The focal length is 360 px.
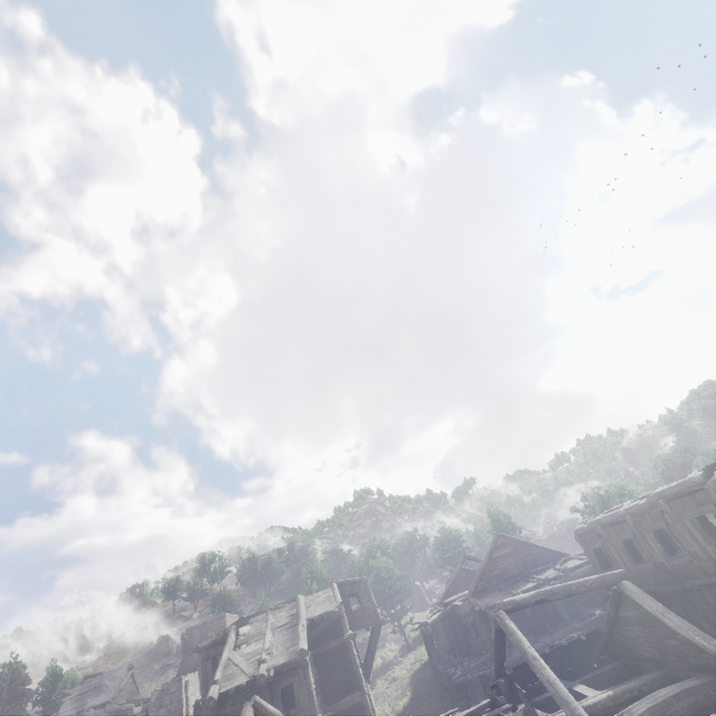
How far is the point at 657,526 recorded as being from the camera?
1412cm

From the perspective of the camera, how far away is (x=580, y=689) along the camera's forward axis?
41.9ft

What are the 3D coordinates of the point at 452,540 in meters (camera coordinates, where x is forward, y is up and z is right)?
(51.19, -26.15, 13.52)

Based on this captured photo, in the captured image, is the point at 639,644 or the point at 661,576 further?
the point at 661,576

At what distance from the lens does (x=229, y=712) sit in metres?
18.1

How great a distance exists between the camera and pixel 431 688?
2705cm

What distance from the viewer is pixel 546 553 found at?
26891 millimetres

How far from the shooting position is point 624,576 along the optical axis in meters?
13.5

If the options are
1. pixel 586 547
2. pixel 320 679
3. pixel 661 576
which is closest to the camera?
pixel 661 576

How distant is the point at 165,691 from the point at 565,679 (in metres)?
32.4

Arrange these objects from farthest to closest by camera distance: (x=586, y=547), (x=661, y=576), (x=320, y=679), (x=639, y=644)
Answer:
(x=320, y=679), (x=586, y=547), (x=661, y=576), (x=639, y=644)

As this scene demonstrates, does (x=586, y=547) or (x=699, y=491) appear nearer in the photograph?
(x=699, y=491)

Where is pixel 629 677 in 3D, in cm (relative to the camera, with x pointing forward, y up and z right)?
(1338, -1193, 1014)

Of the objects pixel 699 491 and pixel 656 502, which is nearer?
pixel 699 491

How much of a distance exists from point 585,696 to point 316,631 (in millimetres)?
15096

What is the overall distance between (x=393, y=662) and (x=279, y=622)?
20.5m

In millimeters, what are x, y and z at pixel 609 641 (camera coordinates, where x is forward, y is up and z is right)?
(14586, -11555, 10233)

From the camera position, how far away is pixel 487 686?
24.6 meters

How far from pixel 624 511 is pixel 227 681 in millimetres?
21331

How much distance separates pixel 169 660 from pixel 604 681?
94.9 metres

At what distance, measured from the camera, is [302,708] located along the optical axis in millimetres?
18172

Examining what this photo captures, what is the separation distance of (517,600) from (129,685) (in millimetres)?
47160

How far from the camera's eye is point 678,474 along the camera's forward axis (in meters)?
39.8
